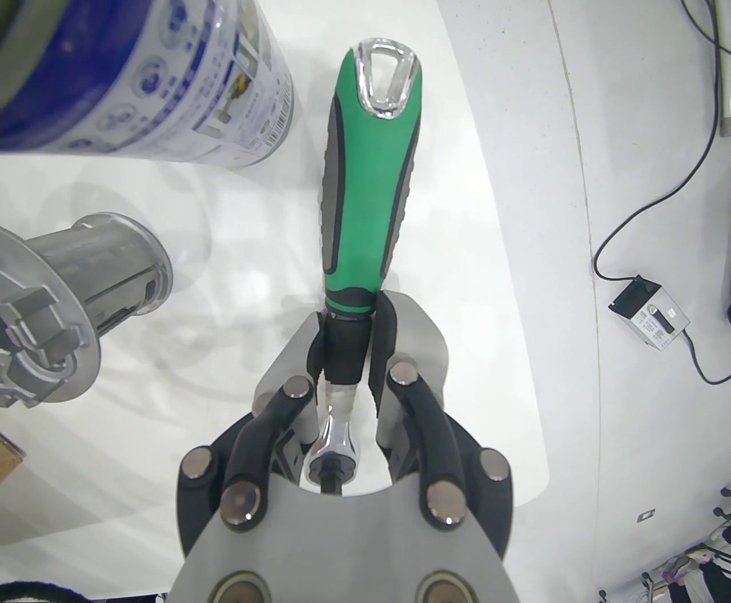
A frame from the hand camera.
- Give the range difference of the green-handled ratchet wrench @ (366, 188) relative to the blue-and-white spray can @ (144, 85). I need it in cm.
= 5.7
- How far is pixel (128, 337) from me, looking through this camera? I need it in cm.
= 13.4
- What is the depth value of pixel (87, 191)? I need it in cm.
= 10.3
- Give me the depth of pixel (204, 190). I need it in cm.
= 10.7
- Not the pixel distance, the real one: how far is the green-handled ratchet wrench @ (366, 188) from the blue-and-white spray can @ (144, 85)? I need it in cm.
= 6.5
- What is the direct line distance between pixel (207, 198) and pixel (160, 495)? I need it in cm.
= 21.7
